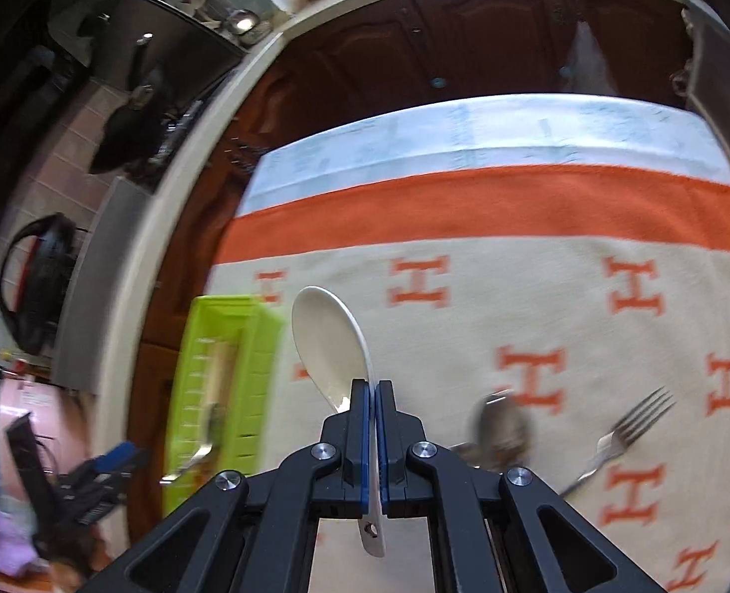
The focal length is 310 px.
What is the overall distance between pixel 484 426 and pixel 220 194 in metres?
0.589

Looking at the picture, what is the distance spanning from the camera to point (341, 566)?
0.606 feet

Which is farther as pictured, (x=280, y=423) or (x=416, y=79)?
(x=416, y=79)

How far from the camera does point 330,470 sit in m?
0.071

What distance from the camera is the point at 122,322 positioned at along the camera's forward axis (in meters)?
0.348

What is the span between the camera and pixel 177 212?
43.8 centimetres

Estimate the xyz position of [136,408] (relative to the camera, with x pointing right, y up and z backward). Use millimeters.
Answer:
(-372, -173, -368)

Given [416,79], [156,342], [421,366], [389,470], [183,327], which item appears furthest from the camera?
[416,79]

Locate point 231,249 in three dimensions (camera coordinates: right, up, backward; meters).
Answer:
(-0.188, 0.069, -0.402)

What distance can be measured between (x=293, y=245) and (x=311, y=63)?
2.262 feet

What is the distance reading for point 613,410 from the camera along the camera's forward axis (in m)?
0.145

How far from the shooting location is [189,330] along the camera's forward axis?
315 mm

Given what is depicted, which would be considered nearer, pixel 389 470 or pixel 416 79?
pixel 389 470

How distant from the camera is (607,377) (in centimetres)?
15.5

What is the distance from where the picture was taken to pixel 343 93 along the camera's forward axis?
766 mm

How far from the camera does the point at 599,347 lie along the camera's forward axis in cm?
16.5

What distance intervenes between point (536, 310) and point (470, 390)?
7.6 centimetres

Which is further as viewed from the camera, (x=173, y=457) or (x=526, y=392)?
(x=173, y=457)

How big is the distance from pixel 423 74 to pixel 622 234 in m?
0.737

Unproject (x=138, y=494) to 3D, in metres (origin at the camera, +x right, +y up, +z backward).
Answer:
(-0.392, -0.328, -0.330)

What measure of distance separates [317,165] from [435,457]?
394mm

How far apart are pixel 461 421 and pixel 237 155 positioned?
63.2cm

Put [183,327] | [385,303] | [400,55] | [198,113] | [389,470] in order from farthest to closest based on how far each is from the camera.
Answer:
[400,55] → [198,113] → [183,327] → [385,303] → [389,470]
